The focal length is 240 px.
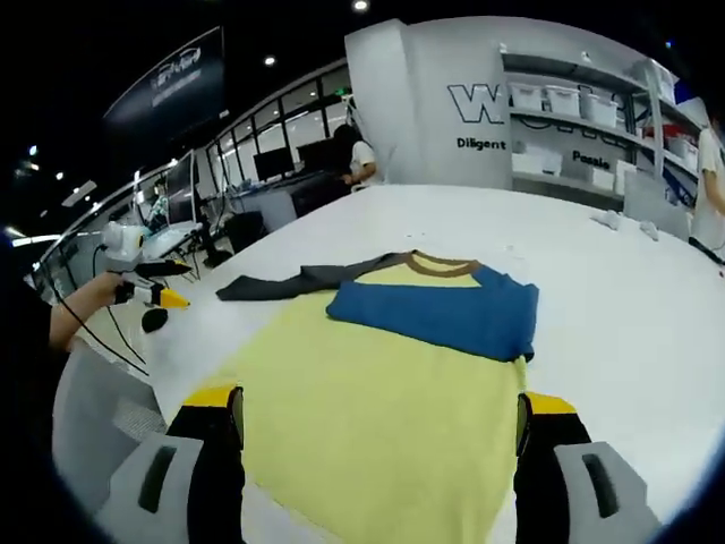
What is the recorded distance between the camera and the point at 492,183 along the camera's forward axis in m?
2.19

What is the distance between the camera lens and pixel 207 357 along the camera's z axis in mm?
293

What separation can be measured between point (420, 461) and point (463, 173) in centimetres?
270.4

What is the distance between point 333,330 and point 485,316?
201 mm

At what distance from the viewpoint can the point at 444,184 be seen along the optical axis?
8.103 ft

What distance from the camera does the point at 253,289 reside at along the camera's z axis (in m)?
0.43

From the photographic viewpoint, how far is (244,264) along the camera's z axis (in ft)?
1.86

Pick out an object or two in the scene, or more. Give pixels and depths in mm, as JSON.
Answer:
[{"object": "shirt", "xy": [373, 397], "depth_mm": 223}]

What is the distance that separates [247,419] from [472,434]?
0.23 metres

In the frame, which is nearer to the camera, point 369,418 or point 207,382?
point 369,418

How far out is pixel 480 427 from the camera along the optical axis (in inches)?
6.83

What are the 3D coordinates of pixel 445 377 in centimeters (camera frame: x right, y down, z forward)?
(7.3, 9.8, 22.8)

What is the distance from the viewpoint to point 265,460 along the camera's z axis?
0.546ft

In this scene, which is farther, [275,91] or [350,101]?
[275,91]

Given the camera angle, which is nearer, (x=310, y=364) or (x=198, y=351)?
(x=310, y=364)

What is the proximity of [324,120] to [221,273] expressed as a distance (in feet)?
11.90

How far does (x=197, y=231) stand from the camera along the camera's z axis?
0.56 metres

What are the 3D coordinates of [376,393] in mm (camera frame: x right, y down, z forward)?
(1, 112, 226)
